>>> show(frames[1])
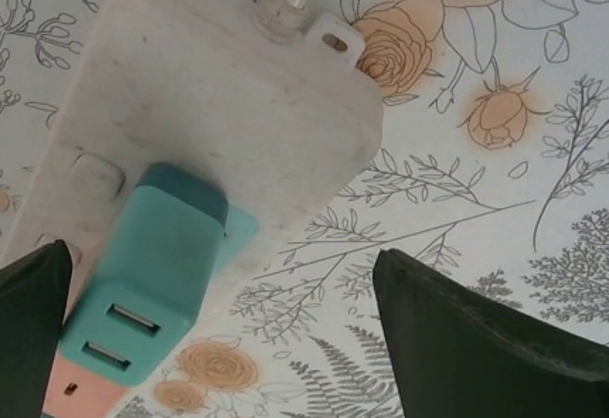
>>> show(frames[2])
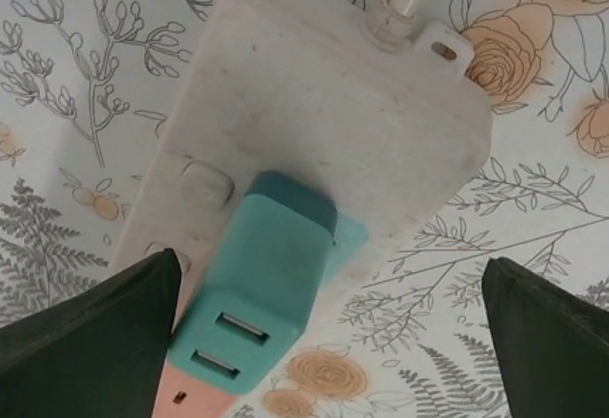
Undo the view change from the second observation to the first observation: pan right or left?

left

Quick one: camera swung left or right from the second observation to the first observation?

right

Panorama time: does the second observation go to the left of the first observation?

yes

